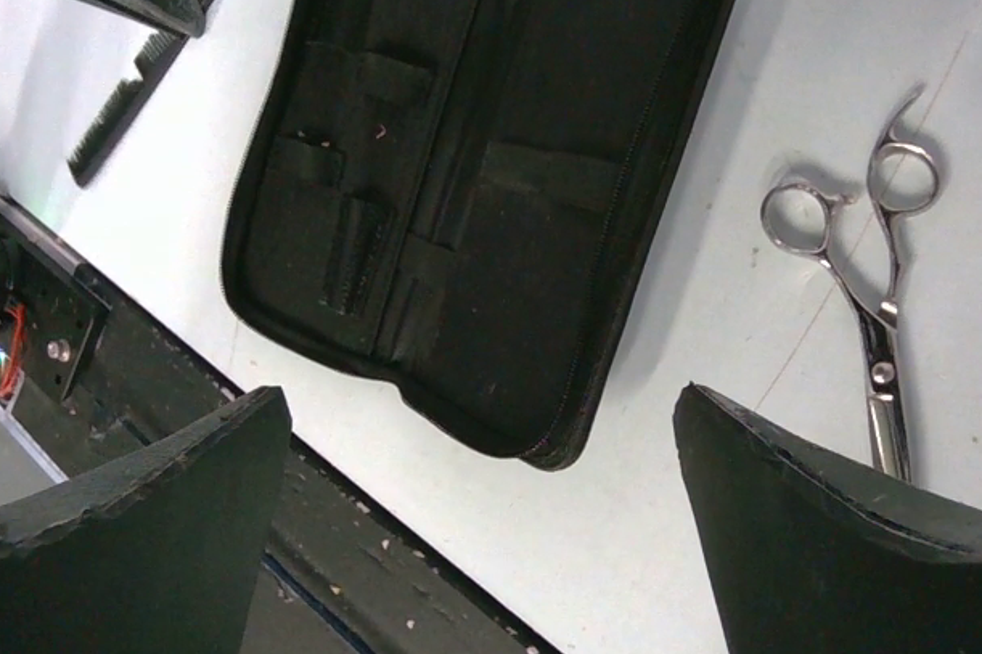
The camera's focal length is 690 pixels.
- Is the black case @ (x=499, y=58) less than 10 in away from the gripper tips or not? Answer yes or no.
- Yes
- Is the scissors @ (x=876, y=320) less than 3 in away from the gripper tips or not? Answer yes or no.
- No
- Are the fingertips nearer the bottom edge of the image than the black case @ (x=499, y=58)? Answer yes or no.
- Yes
